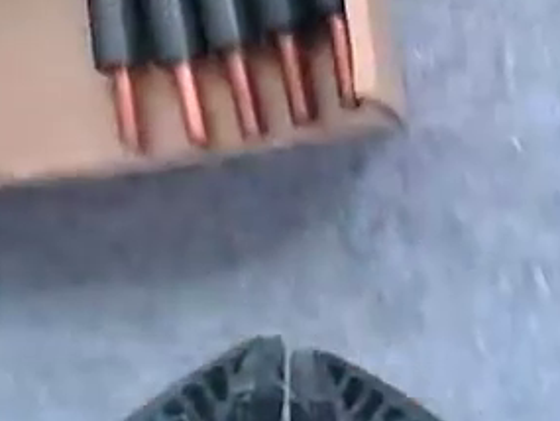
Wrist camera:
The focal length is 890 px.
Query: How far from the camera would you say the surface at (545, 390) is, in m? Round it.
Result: Roughly 0.28 meters
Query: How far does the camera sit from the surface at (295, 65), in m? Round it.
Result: Roughly 0.30 meters
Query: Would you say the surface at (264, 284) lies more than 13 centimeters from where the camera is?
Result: Yes
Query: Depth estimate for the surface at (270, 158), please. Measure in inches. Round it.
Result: Roughly 12 inches
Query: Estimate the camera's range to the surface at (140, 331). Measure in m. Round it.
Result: Roughly 0.32 meters
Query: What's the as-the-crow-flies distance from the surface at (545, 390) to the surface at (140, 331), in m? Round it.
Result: Roughly 0.14 meters
